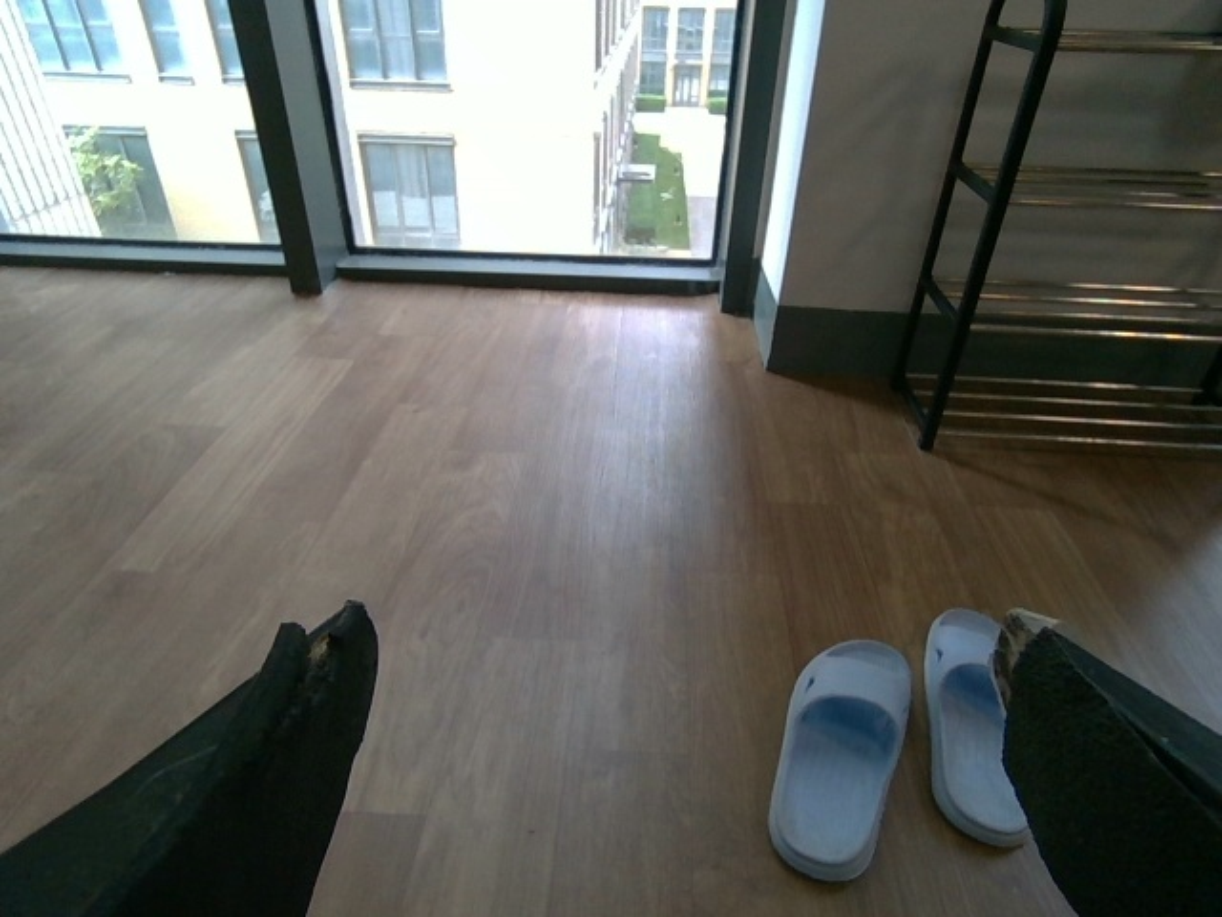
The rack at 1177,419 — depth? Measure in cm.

Maybe 113 cm.

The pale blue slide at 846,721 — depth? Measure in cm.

Maybe 64 cm.

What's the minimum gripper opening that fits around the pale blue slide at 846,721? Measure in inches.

I'd say 4 in.

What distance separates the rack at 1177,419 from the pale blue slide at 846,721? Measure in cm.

About 86 cm, straight-line.

